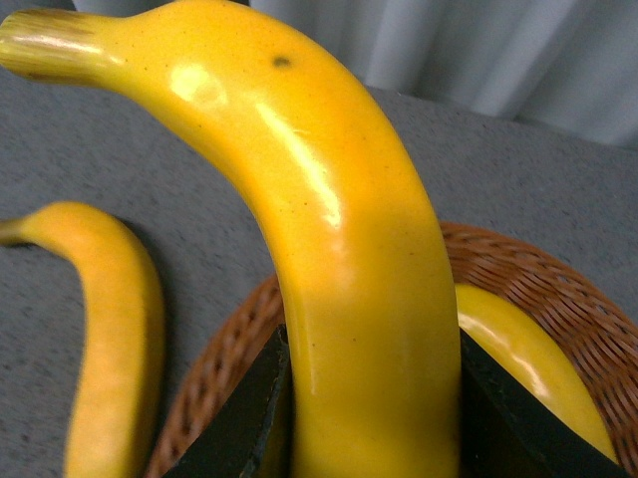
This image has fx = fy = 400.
range to point 18,283 (cm) = 25.1
point 138,461 distance from viewpoint (cm) = 19.5
nearer of point 471,329 and point 393,344 = point 393,344
point 357,151 camera range (cm) = 7.3
nearer the camera, point 58,189 or point 441,308 = point 441,308
point 357,151 → point 441,308 length (cm) = 3.3
